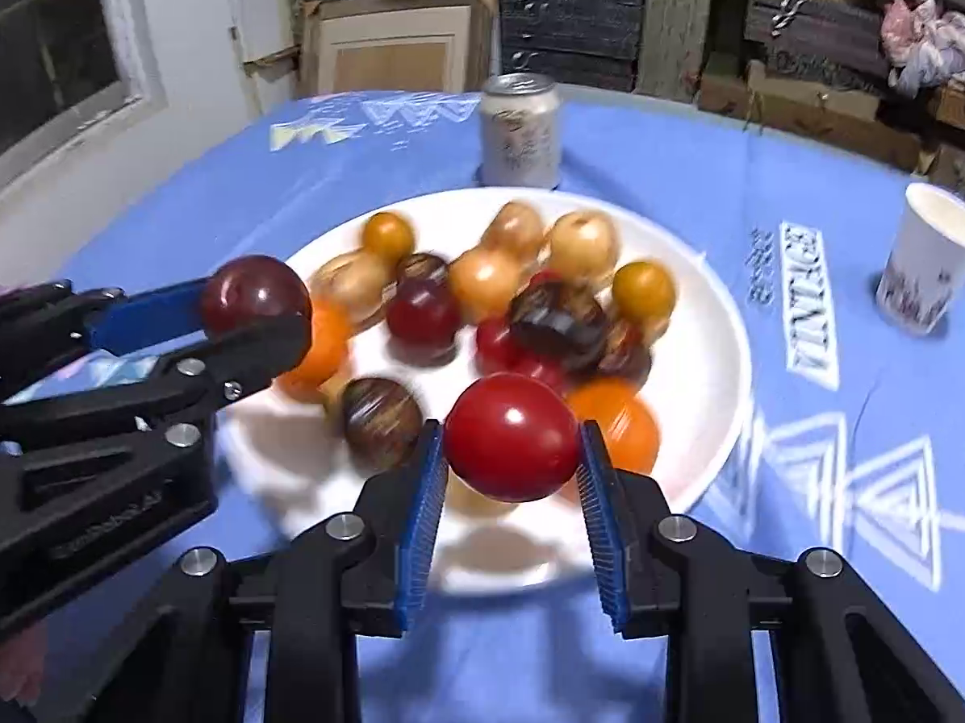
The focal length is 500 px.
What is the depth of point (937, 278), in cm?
22.7
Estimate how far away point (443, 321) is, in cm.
23.8
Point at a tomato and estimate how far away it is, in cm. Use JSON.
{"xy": [511, 453], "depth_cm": 10.7}
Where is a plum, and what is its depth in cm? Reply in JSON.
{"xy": [252, 292], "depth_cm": 14.0}
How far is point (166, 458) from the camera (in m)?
0.070
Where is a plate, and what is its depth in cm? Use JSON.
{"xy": [712, 324], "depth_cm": 24.1}
